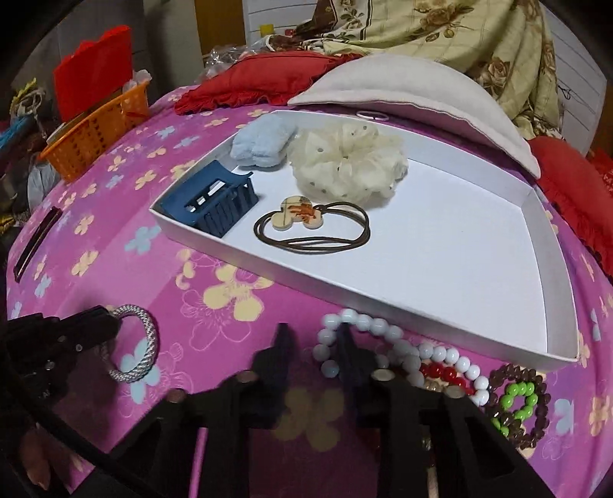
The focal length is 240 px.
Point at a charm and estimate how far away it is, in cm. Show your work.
Pixel: (297, 208)
Edge pixels: (274, 214), (320, 211)
Apparent size = sqrt((320 - 274)**2 + (214 - 211)**2) = 46 px
Actual size ~ 3.4 cm
Distance from the camera = focal length * actual size / apparent size = 240 * 3.4 / 46 = 17.7 cm
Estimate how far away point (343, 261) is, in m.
0.152
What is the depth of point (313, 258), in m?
0.154
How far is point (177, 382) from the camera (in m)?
0.112
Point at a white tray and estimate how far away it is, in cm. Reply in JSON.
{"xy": [460, 261], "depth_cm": 15.1}
